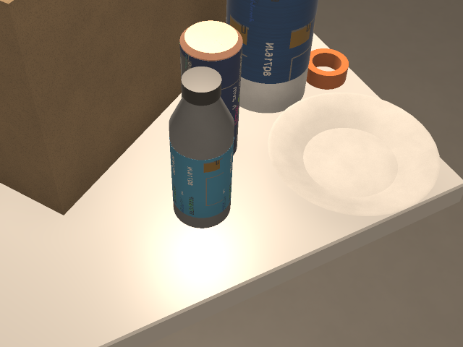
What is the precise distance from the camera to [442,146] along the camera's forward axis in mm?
1531

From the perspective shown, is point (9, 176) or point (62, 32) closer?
point (62, 32)

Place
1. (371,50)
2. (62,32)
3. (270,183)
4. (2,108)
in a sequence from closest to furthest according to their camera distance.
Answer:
(62,32), (2,108), (270,183), (371,50)

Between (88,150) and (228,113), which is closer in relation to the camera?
(228,113)

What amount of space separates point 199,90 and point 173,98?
0.704 ft

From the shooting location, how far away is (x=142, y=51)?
590mm

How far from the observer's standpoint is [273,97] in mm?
663

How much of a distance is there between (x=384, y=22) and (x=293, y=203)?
1.394 meters

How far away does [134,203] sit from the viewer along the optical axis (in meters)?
0.593

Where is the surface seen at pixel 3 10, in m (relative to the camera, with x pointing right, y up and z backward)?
(-0.149, 0.107, -0.425)

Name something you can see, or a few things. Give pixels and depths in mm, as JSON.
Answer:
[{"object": "bottle", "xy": [201, 150], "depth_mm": 502}]

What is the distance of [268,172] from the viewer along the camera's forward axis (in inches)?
24.54

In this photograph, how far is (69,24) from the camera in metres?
0.481

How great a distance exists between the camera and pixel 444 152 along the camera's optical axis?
4.975ft

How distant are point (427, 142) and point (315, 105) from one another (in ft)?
0.383

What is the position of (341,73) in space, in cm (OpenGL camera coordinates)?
(11.8, 10.8, -69.7)

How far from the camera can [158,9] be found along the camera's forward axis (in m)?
0.586

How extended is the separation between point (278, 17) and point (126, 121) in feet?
0.563
